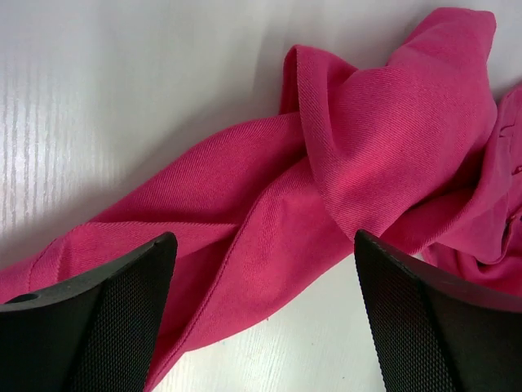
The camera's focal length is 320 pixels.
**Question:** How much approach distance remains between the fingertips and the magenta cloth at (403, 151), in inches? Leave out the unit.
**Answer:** 3.2

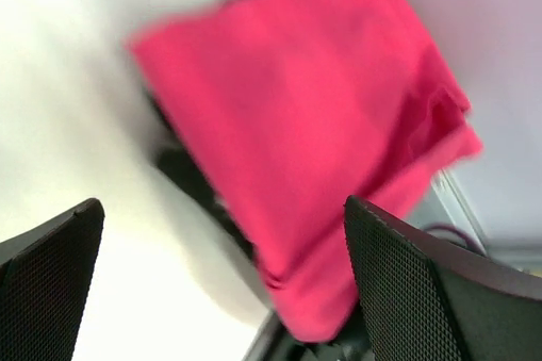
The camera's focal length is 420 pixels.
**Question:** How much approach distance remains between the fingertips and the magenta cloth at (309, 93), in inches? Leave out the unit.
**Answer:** 6.8

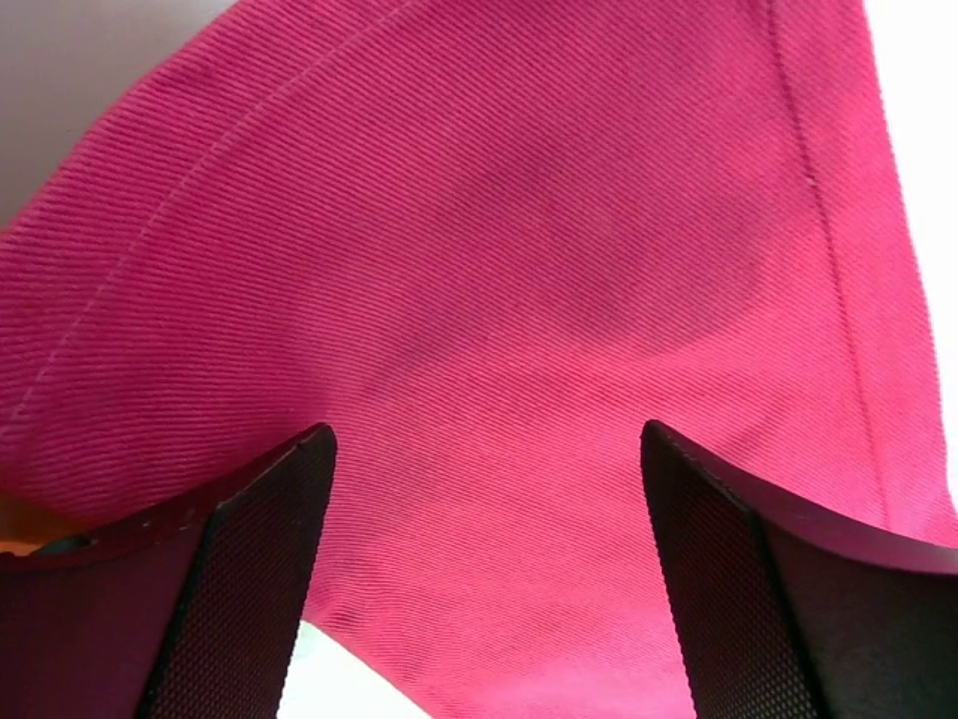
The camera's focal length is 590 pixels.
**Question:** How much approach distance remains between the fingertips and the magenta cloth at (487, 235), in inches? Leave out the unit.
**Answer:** 1.5

